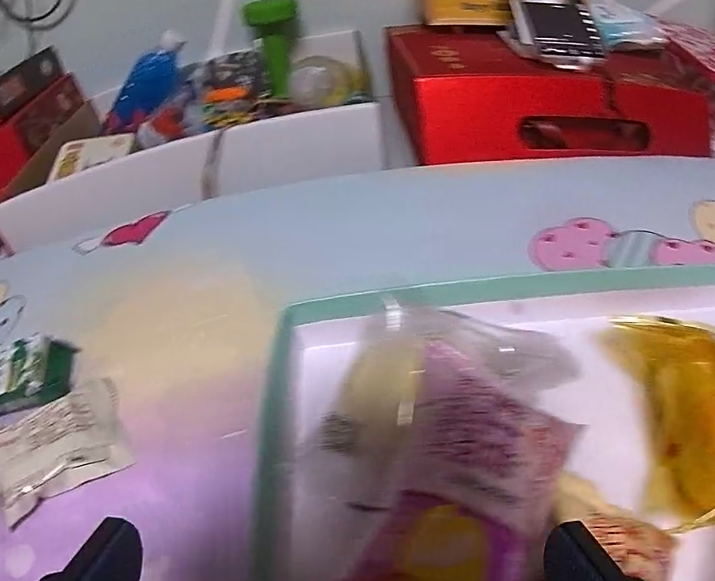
Prompt: What distance separates the snack packets at 449,510 from the camera, in mm? Leave out the unit.
Response: 116

Prompt: What distance separates the tray at 267,455 from the camera, in mm? Leave out the unit.
Response: 186

Prompt: What distance separates the point at 190,208 from the camera, in mm? Leave out the unit.
Response: 377

Prompt: What distance separates the point at 309,210 from the camera, in mm? Leave out the unit.
Response: 350

Prompt: What distance separates the point at 646,54 from the camera, in mm? Leave out the unit.
Response: 485

Prompt: What distance separates the point at 206,522 from the camera, in mm? Leave out the unit.
Response: 186

Prompt: Depth to the point at 52,388, please. Use mm. Leave out the unit.
Response: 244

Prompt: What distance separates the tray at 267,455 from the point at 293,327, in mm? Leave out the unit.
Response: 72

